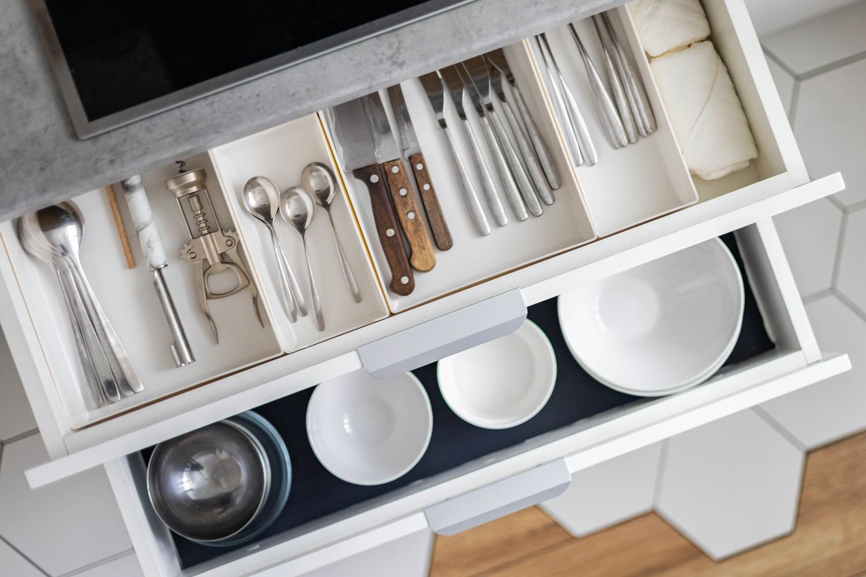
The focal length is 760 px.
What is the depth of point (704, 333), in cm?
80.8
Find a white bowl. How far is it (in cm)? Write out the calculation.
Position in the image: (657, 322)
Edges: (573, 353), (742, 289)
Span in the image = sqrt((742 - 573)^2 + (353 - 289)^2) = 181 px
Physical span ≈ 19.5 cm
Distance from the camera = focal length * physical span / span in the image = 760 * 19.5 / 181 = 81.9 cm
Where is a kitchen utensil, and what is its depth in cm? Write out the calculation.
Position in the image: (376, 185)
Edges: (341, 104), (409, 292)
Span in the image = sqrt((409 - 341)^2 + (292 - 104)^2) = 200 px
Physical span ≈ 19.6 cm
Distance from the camera = focal length * physical span / span in the image = 760 * 19.6 / 200 = 74.5 cm
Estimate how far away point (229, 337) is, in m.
0.749
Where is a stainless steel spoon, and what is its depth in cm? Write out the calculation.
Position in the image: (301, 221)
Edges: (294, 186), (321, 329)
Span in the image = sqrt((321 - 294)^2 + (329 - 186)^2) = 146 px
Physical span ≈ 14.3 cm
Distance from the camera = focal length * physical span / span in the image = 760 * 14.3 / 146 = 74.4 cm
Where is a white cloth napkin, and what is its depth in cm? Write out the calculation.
Position in the image: (705, 112)
Edges: (679, 51), (731, 172)
Span in the image = sqrt((731 - 679)^2 + (172 - 51)^2) = 132 px
Physical span ≈ 12.7 cm
Distance from the camera = focal length * physical span / span in the image = 760 * 12.7 / 132 = 73.1 cm
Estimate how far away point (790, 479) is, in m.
1.060
